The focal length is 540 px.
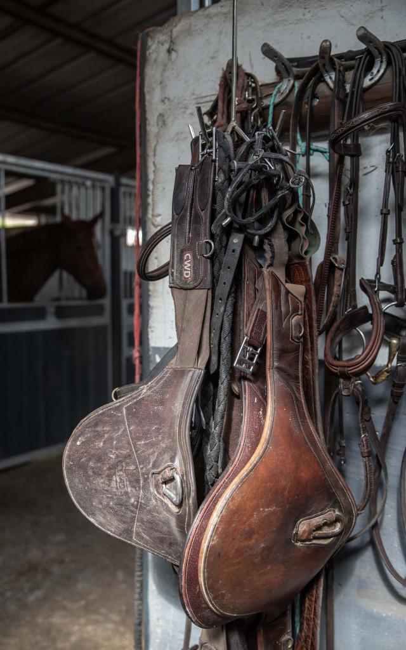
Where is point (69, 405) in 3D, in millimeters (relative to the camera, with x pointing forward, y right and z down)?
(4176, -1027, 617)

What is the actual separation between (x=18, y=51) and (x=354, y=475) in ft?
14.3

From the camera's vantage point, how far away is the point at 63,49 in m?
4.41

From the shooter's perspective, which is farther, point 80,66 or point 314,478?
point 80,66

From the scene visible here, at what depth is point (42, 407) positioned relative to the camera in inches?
156

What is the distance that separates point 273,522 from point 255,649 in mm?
369

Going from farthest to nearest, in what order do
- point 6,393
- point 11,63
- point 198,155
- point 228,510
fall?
point 11,63, point 6,393, point 198,155, point 228,510

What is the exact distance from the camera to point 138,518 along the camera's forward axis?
99 centimetres

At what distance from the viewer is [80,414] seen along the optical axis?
4.25 meters

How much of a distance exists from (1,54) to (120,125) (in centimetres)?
218

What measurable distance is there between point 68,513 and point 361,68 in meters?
2.75

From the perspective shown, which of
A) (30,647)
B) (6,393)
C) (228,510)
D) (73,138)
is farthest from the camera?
(73,138)

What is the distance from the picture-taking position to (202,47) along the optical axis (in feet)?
4.30

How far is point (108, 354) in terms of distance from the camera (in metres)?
4.54

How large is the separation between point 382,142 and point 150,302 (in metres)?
0.68

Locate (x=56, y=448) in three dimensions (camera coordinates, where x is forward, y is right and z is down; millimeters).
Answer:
(4066, -1100, 924)

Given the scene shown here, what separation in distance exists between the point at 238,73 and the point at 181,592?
1.03m

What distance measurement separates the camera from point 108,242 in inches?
182

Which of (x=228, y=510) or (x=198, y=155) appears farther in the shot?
(x=198, y=155)

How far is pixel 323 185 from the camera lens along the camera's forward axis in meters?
1.19

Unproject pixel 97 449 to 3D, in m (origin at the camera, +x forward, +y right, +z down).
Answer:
(1.03, -0.20, 0.24)

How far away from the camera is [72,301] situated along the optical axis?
4227 millimetres

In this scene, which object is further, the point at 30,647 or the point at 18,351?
the point at 18,351
